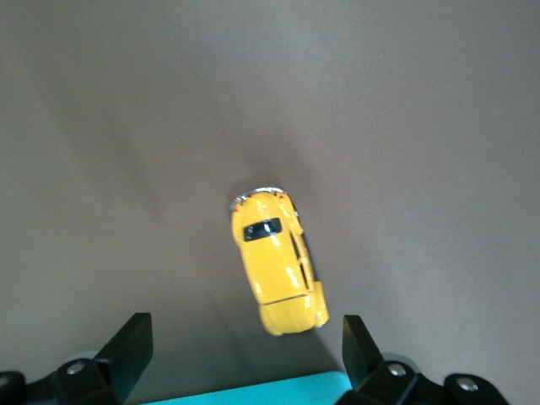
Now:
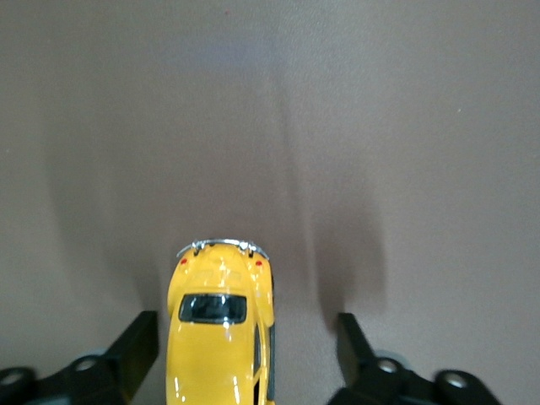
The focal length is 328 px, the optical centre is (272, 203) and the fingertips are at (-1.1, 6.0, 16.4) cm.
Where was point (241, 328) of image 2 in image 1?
[281, 235]
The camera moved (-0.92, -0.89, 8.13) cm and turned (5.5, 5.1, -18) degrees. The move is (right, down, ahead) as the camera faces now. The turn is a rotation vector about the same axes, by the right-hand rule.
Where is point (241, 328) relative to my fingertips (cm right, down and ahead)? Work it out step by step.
Same point in image 1: (281, 235)
Lens distortion: small
With the camera's turn undone = (281, 235) rotated by (-5.5, -5.1, 18) degrees = (237, 263)
Parallax in y = 263 - 328 = -65 px
Pixels from centre = 263 - 203 = 60 px
Depth = (focal length * move down - pixels from centre * move ahead) / parallax = (328 * (-0.89) - 60 * 8.13) / (-65) = (-291.92 - 487.8) / (-65) = -779.72 / (-65) = 12.0 cm
Right of the camera = (x - centre x) * depth / focal length = (241 - 272) * 12.0 / 328 = -1.1 cm
Down from the camera = (y - centre y) * depth / focal length = (328 - 203) * 12.0 / 328 = 4.6 cm
From the fingertips = (right, down, depth) - fingertips = (-1.1, 4.6, 12.0) - (-1.1, 6.0, 16.4) = (0.0, -1.4, -4.4) cm
Between the fingers? no
